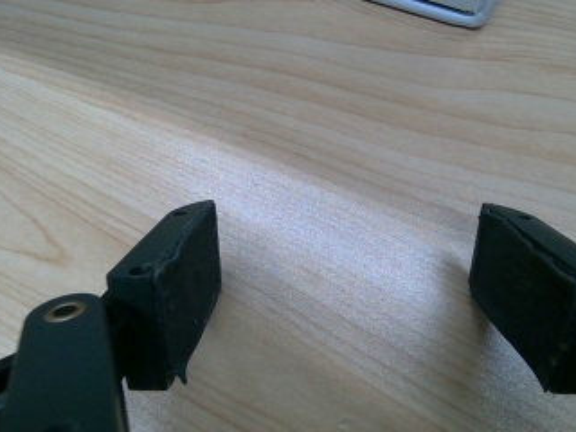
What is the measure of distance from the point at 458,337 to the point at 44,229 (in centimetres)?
11.8

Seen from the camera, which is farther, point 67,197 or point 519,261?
point 67,197

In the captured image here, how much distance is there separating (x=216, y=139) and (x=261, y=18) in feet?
0.207

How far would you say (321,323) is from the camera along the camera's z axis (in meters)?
0.099

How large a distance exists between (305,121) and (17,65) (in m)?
0.111

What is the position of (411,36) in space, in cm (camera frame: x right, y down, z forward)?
(4.8, -7.0, 15.0)

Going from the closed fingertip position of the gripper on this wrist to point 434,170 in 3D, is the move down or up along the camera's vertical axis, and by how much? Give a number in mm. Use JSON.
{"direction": "up", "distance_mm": 21}

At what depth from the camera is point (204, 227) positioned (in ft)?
0.278

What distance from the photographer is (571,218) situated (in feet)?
0.357

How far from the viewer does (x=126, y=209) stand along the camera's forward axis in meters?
0.119

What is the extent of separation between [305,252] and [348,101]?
59 mm

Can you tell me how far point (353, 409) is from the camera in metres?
0.089

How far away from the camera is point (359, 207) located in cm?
11.5

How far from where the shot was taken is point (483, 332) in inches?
3.77

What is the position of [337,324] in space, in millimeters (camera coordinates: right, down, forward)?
(13, 28, 99)

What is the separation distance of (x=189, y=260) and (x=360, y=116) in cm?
8.2

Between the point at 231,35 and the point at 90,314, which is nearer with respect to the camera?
the point at 90,314

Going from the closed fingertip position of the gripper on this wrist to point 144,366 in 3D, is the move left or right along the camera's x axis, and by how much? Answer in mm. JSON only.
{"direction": "left", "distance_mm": 41}

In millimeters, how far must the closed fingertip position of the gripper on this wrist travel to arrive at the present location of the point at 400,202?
20

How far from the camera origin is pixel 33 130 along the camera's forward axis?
136mm

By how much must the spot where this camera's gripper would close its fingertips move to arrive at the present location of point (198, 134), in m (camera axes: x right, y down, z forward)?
(-0.046, -0.033, 0.020)

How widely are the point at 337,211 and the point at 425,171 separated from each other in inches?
1.23

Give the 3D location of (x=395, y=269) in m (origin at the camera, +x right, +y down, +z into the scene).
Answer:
(0.029, 0.014, 0.105)

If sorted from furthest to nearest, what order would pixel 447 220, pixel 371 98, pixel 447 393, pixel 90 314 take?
pixel 371 98 > pixel 447 220 > pixel 447 393 > pixel 90 314

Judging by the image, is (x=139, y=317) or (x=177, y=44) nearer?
(x=139, y=317)

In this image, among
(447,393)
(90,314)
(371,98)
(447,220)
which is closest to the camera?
(90,314)

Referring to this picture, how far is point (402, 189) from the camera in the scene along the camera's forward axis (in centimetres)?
11.7
